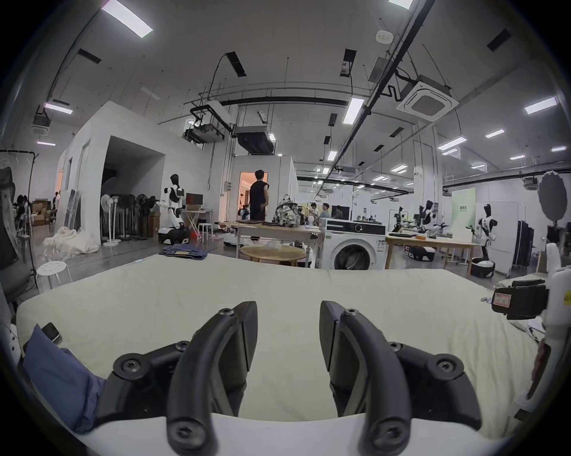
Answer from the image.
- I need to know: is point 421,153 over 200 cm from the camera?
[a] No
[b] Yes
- b
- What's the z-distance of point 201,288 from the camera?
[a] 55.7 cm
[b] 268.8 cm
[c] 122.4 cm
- a
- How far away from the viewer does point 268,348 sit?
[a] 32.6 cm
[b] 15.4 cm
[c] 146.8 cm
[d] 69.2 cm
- a
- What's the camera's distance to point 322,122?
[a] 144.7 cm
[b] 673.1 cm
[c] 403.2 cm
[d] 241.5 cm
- b
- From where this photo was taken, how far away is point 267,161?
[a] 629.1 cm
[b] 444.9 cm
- a
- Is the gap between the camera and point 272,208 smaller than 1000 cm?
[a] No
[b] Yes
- b
